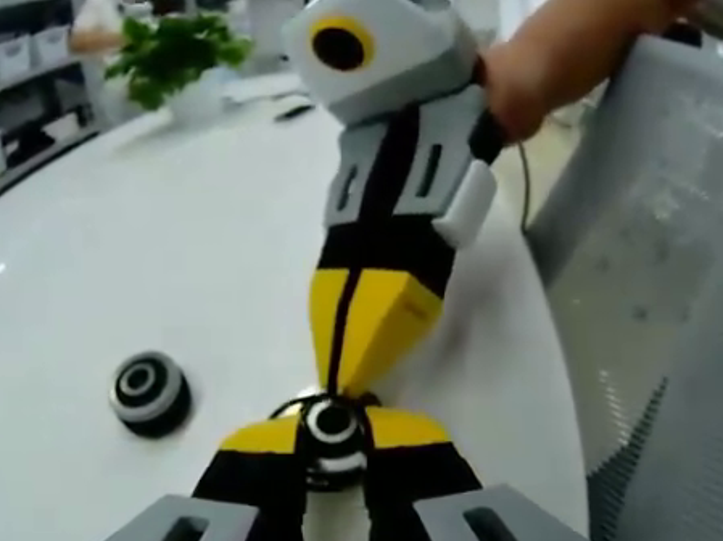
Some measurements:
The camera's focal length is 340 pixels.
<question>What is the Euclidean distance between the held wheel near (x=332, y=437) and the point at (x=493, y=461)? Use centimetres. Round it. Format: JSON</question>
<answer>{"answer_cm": 7}</answer>
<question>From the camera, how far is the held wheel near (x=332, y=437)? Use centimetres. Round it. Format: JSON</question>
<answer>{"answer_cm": 12}</answer>
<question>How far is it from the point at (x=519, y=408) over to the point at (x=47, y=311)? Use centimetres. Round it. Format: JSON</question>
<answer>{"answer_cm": 34}</answer>
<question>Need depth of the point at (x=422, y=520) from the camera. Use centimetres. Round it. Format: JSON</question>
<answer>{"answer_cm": 5}</answer>
